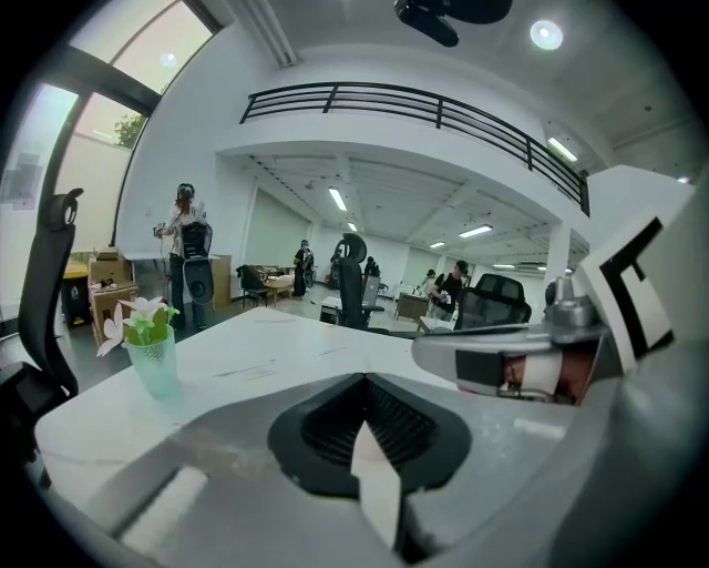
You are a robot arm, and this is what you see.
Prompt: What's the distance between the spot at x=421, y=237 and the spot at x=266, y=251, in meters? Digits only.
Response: 4.33

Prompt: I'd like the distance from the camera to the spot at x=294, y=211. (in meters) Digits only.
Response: 4.64

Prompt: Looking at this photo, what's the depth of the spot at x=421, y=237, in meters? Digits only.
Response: 4.70

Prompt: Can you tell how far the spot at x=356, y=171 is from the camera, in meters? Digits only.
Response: 2.51

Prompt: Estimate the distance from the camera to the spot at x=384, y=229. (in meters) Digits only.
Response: 4.82

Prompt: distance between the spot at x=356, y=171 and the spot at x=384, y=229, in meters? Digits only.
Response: 2.47

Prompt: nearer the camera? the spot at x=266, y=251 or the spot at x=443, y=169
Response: spot at x=443, y=169

